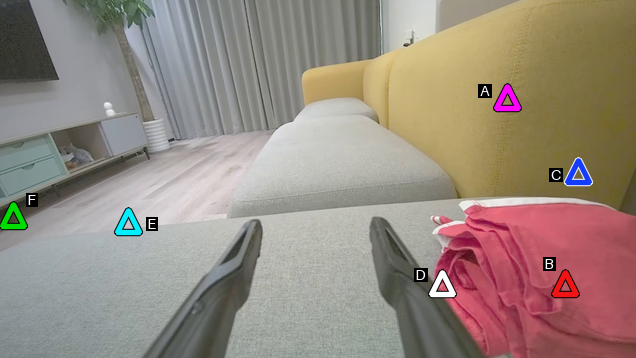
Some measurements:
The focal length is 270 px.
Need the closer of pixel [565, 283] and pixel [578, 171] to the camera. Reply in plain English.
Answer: Pixel [565, 283] is the nearer one.
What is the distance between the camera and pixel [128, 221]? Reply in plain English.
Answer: I'd estimate 137.3 cm.
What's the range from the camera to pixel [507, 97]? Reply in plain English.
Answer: It's about 50.2 cm away.
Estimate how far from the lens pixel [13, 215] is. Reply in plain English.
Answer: The camera is 168.4 cm from pixel [13, 215].
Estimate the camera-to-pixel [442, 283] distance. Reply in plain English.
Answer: About 22.8 cm.
